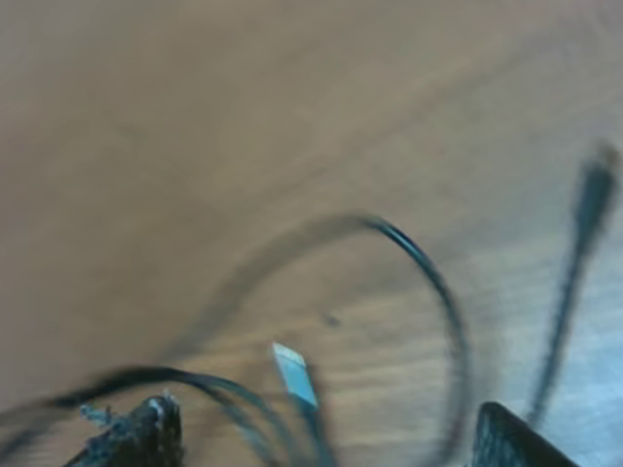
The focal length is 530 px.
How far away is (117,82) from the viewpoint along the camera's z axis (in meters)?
0.515

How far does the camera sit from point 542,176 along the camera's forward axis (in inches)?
9.74

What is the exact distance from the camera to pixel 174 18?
504mm

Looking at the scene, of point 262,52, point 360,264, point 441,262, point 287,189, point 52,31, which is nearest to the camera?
point 441,262

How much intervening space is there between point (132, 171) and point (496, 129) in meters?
0.296

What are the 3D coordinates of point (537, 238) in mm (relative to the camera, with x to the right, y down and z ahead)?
(104, 2, 238)

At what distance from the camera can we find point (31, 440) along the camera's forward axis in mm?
378

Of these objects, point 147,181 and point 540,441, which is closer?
point 540,441

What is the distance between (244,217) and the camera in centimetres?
34.8

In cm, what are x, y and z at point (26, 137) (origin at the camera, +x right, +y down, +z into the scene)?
(-30.5, -10.3, 57.9)

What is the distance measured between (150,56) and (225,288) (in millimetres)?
280

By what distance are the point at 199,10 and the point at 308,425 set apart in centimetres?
38.4

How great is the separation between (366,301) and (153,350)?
154 mm

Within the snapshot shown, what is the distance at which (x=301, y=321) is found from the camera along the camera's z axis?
29.1 cm

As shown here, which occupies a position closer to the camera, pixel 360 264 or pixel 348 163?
pixel 360 264

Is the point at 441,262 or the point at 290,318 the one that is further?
the point at 290,318

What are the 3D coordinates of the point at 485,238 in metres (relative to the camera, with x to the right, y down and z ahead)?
(0.084, 0.002, 0.251)

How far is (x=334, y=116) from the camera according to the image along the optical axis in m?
0.338

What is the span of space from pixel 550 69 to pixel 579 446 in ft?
0.597

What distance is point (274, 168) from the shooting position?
0.350 meters

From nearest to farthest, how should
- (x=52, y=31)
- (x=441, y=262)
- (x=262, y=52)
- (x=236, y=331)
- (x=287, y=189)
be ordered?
(x=441, y=262) < (x=236, y=331) < (x=287, y=189) < (x=262, y=52) < (x=52, y=31)

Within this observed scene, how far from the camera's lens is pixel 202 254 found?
35.6cm

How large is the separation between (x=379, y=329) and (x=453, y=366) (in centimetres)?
4.2
